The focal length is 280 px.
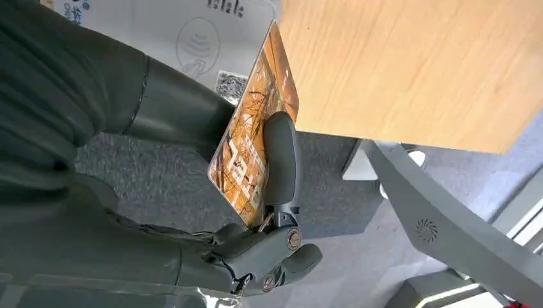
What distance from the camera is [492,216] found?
2555 millimetres

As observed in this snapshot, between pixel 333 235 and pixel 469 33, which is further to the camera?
pixel 333 235

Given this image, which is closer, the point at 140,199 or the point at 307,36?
the point at 307,36

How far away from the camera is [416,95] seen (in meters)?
0.30

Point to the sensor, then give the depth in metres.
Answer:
[193, 32], 0.170 metres

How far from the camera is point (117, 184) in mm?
1035

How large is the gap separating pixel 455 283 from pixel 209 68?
11.594 feet

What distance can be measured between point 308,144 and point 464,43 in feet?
3.11

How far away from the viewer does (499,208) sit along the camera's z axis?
98.29 inches

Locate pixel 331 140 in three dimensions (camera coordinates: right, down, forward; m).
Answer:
(0.272, -0.070, 1.272)

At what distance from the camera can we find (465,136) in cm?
38.5

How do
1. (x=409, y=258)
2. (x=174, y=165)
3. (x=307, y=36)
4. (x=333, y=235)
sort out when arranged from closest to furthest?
(x=307, y=36)
(x=174, y=165)
(x=333, y=235)
(x=409, y=258)

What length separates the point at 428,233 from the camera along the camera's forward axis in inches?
40.79

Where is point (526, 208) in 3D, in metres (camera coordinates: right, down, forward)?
(2.223, 0.461, 2.402)

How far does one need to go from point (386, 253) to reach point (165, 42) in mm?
2381

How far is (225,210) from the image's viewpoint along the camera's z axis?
135.6 centimetres

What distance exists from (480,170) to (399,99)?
2156 mm

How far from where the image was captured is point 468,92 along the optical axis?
0.33 meters

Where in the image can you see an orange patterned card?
(255,147)
